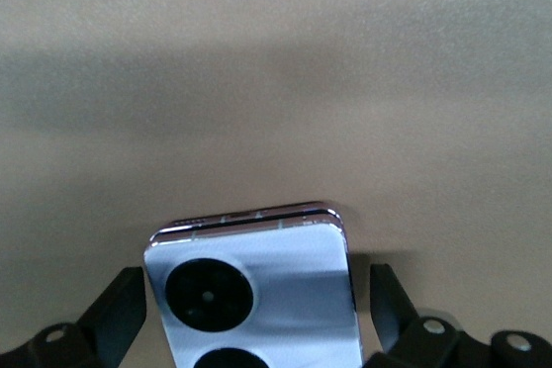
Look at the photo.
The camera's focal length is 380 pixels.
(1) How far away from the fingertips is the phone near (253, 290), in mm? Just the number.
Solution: 28
